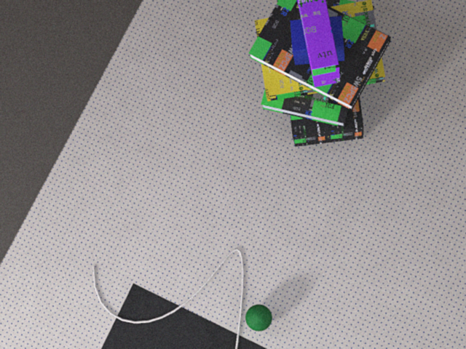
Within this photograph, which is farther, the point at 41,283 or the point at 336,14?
the point at 41,283

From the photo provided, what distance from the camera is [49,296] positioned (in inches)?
64.89

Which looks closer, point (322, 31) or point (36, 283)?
point (322, 31)

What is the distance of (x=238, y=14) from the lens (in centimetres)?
169.7

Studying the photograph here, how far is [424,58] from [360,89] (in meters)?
0.211

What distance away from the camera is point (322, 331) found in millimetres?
1584

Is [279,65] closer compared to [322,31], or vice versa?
[322,31]

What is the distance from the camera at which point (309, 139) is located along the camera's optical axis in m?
1.603

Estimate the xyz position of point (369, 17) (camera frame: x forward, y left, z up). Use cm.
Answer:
(153.1, -21.1, 24.2)

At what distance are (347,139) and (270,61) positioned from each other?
0.211m

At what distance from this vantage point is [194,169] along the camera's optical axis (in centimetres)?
165.7

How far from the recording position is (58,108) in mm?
2682

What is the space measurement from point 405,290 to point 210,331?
320 mm

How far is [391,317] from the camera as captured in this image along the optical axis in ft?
5.169

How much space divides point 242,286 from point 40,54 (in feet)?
4.375

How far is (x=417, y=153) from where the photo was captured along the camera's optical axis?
1.618 metres

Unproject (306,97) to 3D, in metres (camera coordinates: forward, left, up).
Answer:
(1.547, -0.114, 0.121)

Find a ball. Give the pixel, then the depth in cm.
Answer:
(258, 318), 155.8 cm
